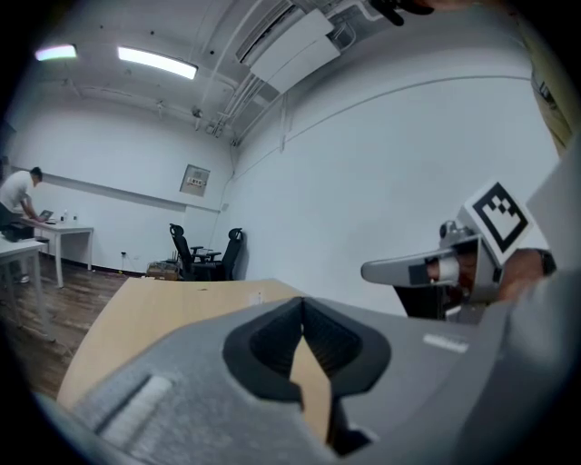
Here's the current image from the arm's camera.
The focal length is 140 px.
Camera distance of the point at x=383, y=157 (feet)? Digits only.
2.0
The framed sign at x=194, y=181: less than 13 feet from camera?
Yes.
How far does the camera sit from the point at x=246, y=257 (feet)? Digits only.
5.0
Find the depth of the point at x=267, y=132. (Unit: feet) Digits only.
5.8
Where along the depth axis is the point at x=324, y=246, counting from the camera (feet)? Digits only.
2.6
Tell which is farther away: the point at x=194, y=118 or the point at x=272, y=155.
point at x=194, y=118
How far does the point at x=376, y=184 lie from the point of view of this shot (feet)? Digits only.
2.1
